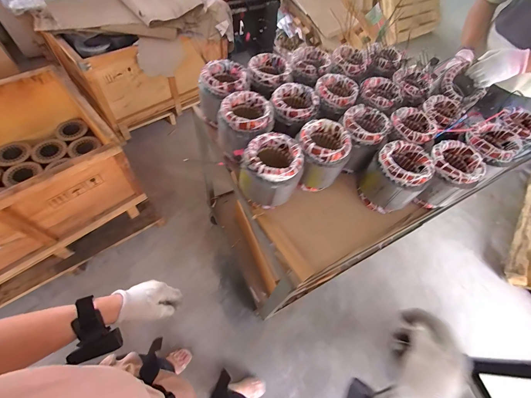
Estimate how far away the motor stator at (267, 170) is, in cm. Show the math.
Edge pixels: (269, 132), (269, 209)
Actual size ≈ 19.6 cm
Size in pixels = 209 - 132 = 77 px
Focal length ≈ 250 px
Depth = focal length · actual size / size in pixels = 250 · 19.6 / 77 = 63.6 cm
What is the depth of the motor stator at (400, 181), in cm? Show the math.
Edge pixels: (423, 148), (366, 205)
Actual size ≈ 22.3 cm
Size in pixels = √((423 - 366)² + (205 - 148)²) = 81 px
Depth = focal length · actual size / size in pixels = 250 · 22.3 / 81 = 68.8 cm
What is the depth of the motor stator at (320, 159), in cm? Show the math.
Edge pixels: (320, 118), (320, 190)
Actual size ≈ 20.1 cm
Size in pixels = 190 - 118 = 72 px
Depth = focal length · actual size / size in pixels = 250 · 20.1 / 72 = 69.8 cm
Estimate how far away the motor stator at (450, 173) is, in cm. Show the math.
Edge pixels: (457, 140), (434, 208)
Actual size ≈ 20.8 cm
Size in pixels = √((457 - 434)² + (208 - 140)²) = 72 px
Depth = focal length · actual size / size in pixels = 250 · 20.8 / 72 = 72.2 cm
